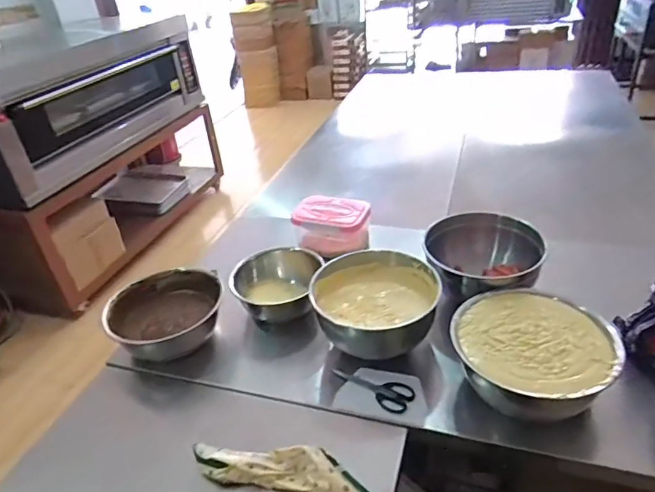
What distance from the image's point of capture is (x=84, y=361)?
207.1 cm

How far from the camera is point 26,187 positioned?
7.432 ft

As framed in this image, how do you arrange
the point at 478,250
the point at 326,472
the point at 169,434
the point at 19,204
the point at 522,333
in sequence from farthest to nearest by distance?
the point at 19,204, the point at 478,250, the point at 169,434, the point at 522,333, the point at 326,472

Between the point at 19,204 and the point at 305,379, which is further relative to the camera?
the point at 19,204

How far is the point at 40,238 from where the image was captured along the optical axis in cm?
240.0

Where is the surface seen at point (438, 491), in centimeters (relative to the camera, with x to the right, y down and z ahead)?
(33.4, 74.0, 144.8)

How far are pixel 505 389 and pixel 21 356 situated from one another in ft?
7.520

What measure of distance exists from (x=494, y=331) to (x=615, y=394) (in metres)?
0.315

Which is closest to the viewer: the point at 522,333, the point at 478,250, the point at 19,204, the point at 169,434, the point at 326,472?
the point at 326,472

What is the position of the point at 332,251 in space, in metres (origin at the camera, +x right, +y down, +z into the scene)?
(0.015, 0.017, 1.396)

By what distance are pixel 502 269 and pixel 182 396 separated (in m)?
0.875

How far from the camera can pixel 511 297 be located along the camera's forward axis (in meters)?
1.028

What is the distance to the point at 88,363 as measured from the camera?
2.042m

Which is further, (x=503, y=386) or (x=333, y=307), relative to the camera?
(x=333, y=307)

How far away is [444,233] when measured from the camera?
130.0 centimetres

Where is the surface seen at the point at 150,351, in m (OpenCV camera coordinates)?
(-0.426, 0.254, 1.151)

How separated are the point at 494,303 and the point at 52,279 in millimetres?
2341

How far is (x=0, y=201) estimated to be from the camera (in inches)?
89.26

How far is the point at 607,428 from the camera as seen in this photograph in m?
1.032

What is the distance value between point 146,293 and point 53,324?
65.19 inches

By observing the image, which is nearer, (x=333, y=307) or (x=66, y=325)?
(x=333, y=307)

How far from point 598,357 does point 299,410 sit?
580mm

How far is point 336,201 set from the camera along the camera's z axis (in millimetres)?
1529
